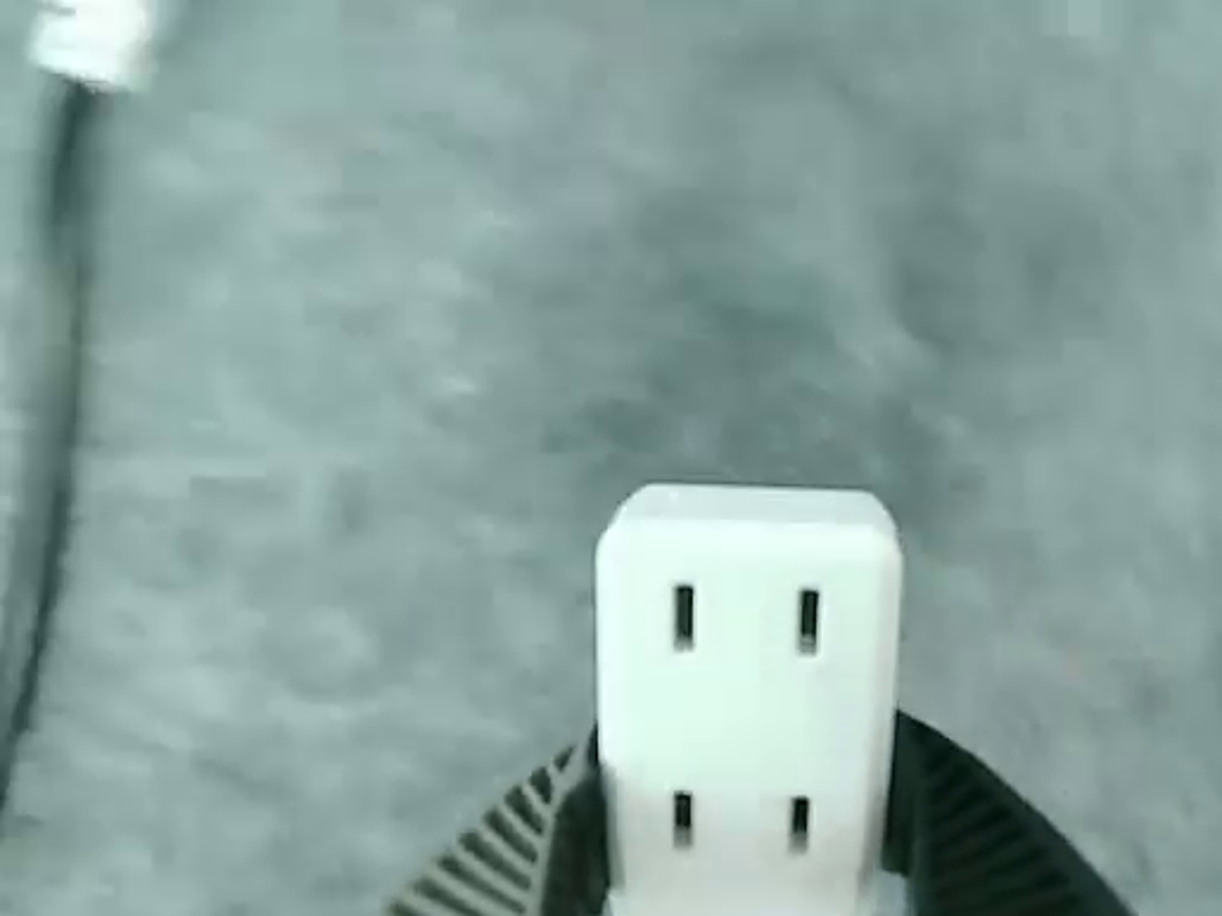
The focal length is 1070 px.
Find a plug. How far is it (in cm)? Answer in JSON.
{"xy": [746, 601], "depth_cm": 10.4}
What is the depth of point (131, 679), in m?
0.147
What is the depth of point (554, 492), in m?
0.144
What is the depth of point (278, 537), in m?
0.143
